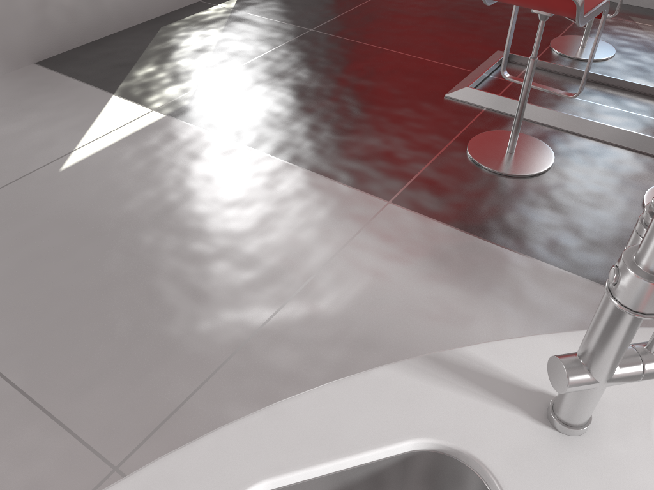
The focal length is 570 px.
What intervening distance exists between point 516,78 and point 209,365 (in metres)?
2.02

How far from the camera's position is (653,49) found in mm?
3804

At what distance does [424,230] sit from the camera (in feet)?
7.70

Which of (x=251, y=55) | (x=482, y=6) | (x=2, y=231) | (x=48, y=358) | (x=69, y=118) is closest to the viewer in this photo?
(x=48, y=358)

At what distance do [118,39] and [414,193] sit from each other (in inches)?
102

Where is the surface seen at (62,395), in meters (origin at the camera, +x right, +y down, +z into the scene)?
(-0.81, 0.46, 1.73)

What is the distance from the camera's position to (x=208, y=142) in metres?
2.87

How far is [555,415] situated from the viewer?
2.20 ft

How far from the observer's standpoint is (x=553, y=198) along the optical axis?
8.25ft

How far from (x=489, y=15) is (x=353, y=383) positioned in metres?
4.23

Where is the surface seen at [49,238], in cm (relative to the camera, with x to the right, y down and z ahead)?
(-113, -3, 230)

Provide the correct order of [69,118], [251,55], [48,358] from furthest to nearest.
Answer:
[251,55] → [69,118] → [48,358]

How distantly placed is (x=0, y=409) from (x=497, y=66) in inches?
126

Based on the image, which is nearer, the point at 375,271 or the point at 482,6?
the point at 375,271

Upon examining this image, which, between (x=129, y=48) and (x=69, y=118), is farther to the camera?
(x=129, y=48)

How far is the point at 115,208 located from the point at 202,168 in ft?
1.50

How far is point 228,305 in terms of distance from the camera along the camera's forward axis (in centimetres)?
202

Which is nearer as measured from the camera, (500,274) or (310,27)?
(500,274)

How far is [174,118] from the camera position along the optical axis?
3.07 meters

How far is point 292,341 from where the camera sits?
74.7 inches

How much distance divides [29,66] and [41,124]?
826mm

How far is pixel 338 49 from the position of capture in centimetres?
379

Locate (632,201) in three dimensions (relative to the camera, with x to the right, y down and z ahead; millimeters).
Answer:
(1350, -193, 2502)
